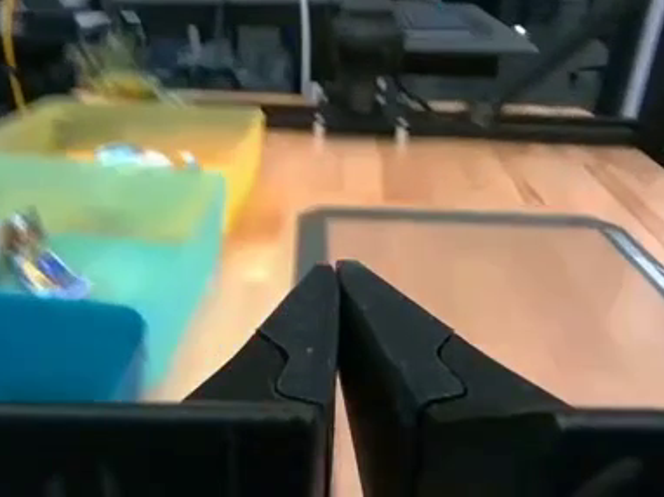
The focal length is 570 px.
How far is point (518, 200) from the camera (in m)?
0.56
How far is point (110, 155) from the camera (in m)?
0.61
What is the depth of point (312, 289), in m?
0.09
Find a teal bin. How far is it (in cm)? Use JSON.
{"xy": [131, 218], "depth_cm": 48.3}
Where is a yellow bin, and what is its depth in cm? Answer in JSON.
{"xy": [65, 125], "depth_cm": 66.5}
